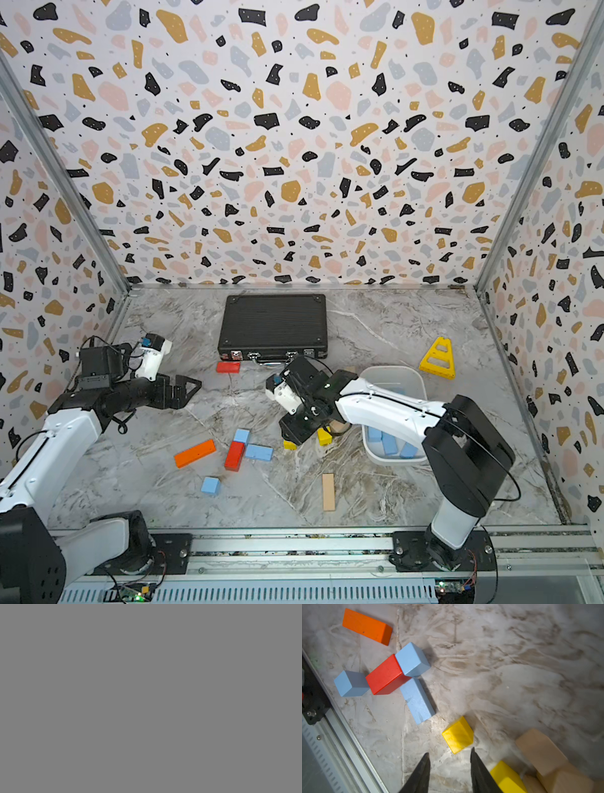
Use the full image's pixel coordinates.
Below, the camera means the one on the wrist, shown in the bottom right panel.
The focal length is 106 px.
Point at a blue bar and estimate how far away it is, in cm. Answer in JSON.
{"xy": [419, 709], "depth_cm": 15.5}
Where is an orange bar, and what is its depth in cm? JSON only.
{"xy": [366, 626], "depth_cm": 17.0}
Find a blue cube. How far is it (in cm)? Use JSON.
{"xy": [412, 659], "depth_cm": 13.7}
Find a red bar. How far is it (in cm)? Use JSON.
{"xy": [386, 675], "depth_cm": 14.9}
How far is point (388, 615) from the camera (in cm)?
17.6
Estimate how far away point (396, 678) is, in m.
0.147
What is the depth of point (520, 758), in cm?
14.1
